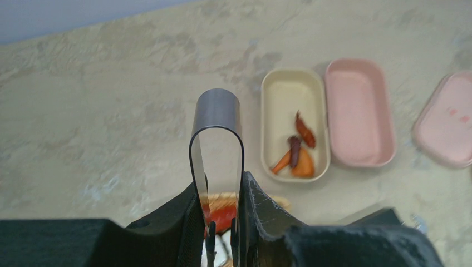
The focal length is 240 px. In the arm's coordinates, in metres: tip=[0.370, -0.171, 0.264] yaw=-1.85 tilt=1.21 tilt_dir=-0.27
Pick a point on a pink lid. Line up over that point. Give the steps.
Pink lid: pixel (443, 126)
Going straight down, the gripper lands at: (226, 174)
Gap right in the picture ≈ 0.359 m
Gap up in the picture ≈ 0.132 m
Picture right, in the arm's axes = (cos(yaw), sin(yaw)) = (cos(-1.85), sin(-1.85)) = (-0.276, -0.961)
Picture up, in the arm's axes = (-sin(yaw), cos(yaw)) = (0.961, -0.276)
Move = gap right × picture right + gap up × picture up = 0.359 × (-0.276, -0.961) + 0.132 × (0.961, -0.276) = (0.028, -0.381) m
Goal = tip + move = (0.370, -0.171) + (0.028, -0.381) = (0.398, -0.552) m
Distance to move = √(0.028² + (-0.381)²) = 0.382 m
Lined up before the move (within 0.02 m)? 0.382 ≥ 0.02, so no
